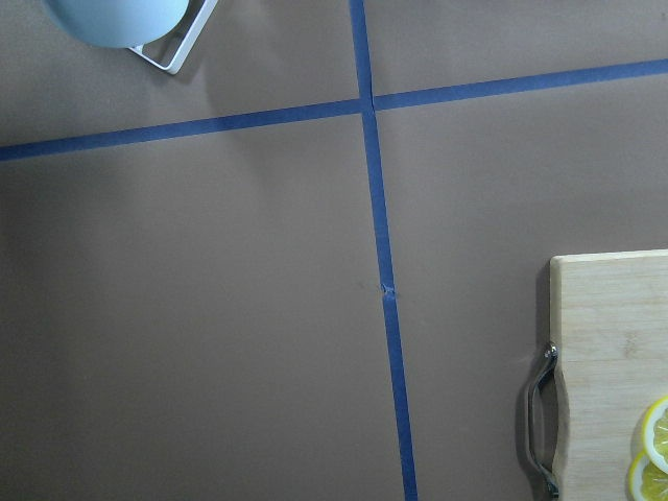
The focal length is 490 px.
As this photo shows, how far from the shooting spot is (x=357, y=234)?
14.00 inches

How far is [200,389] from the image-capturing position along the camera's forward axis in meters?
0.38

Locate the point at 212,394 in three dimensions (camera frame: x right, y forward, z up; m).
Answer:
(-0.094, 0.375, -0.109)

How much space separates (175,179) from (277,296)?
0.12 metres

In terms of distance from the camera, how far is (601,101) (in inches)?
13.26

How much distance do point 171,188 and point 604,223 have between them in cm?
31.4

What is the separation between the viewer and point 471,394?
36.5cm

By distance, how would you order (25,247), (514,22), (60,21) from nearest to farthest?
(60,21) → (514,22) → (25,247)

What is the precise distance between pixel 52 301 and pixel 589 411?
405 mm

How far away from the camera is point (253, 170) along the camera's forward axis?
0.35 m

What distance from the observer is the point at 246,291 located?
14.36 inches

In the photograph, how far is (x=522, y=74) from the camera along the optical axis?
338 millimetres

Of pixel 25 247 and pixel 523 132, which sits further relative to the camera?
pixel 25 247

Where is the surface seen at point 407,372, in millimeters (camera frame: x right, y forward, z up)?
(55, 366, -89)

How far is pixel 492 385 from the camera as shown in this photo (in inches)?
14.30

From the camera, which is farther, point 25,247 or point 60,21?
point 25,247

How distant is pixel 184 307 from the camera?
0.37 meters

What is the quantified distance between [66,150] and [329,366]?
9.99 inches

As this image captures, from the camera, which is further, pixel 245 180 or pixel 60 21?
pixel 245 180

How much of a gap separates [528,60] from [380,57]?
0.336 feet

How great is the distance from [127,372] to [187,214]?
0.13 m

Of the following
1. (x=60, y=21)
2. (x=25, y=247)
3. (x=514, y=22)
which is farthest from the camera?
(x=25, y=247)

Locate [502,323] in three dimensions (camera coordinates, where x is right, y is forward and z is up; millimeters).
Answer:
(124, 358, -51)
